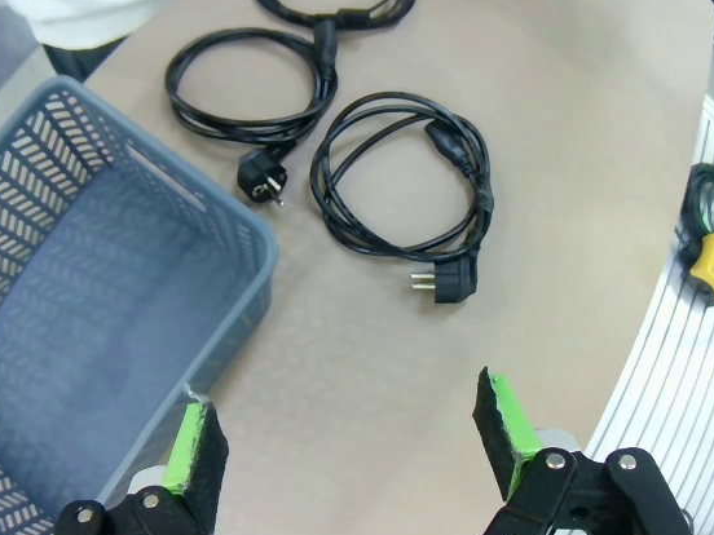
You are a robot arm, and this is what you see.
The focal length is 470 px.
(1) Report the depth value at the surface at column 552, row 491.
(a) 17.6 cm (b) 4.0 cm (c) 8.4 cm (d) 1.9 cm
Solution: c
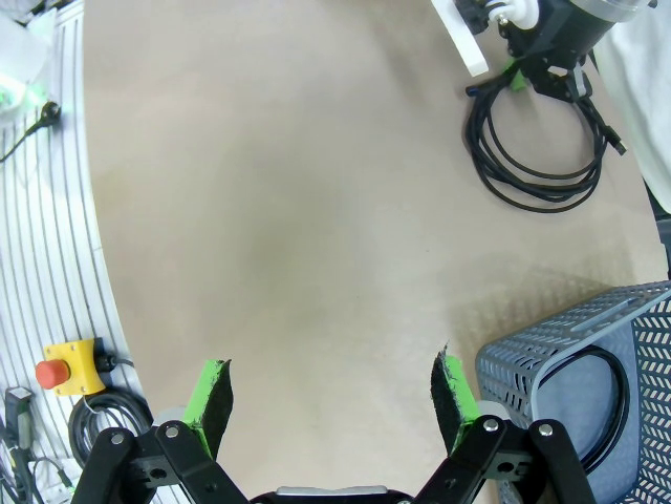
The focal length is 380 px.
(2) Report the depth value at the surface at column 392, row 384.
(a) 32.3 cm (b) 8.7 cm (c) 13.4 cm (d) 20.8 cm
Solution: a
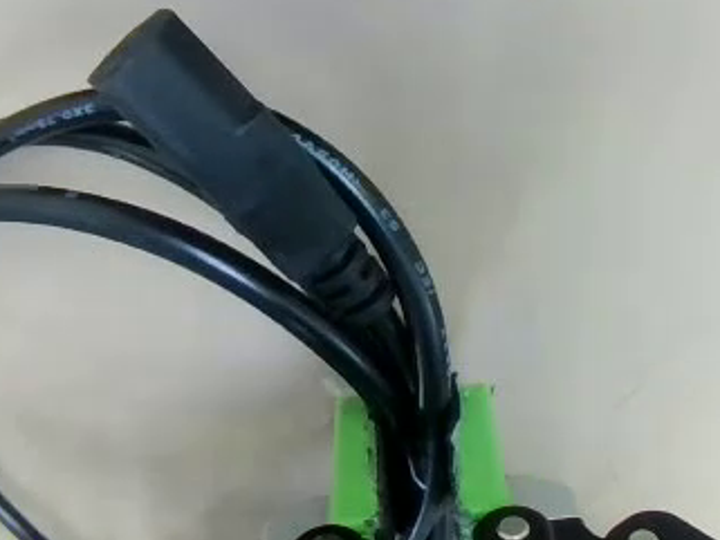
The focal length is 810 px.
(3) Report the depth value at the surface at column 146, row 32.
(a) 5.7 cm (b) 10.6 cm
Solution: b
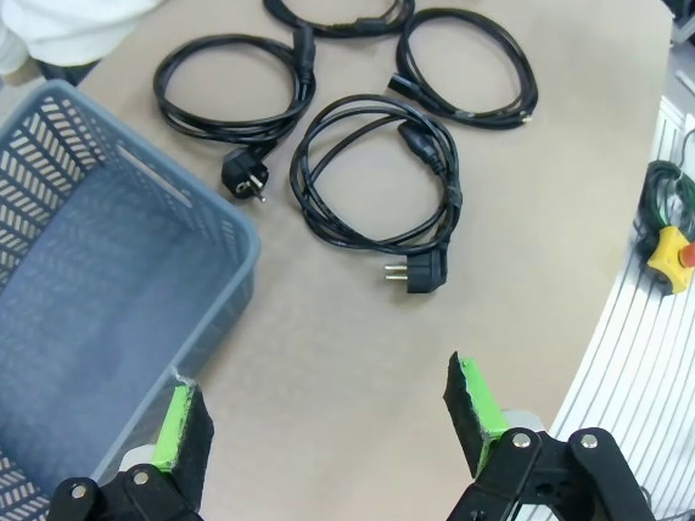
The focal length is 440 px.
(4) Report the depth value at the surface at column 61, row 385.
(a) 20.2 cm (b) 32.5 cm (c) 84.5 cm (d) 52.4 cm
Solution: b
